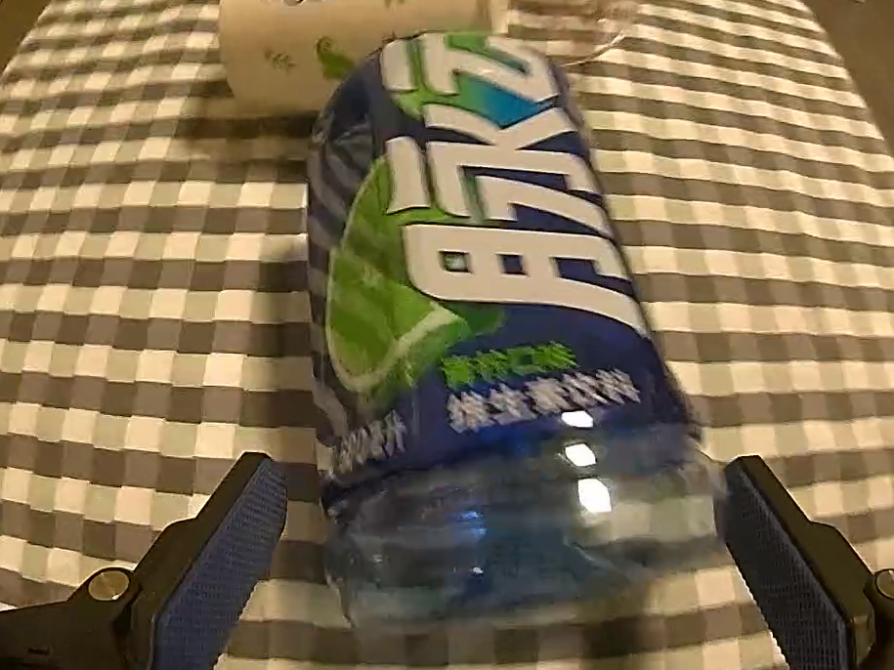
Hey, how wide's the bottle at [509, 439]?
2.2 inches
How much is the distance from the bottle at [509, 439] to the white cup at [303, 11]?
5.0 inches
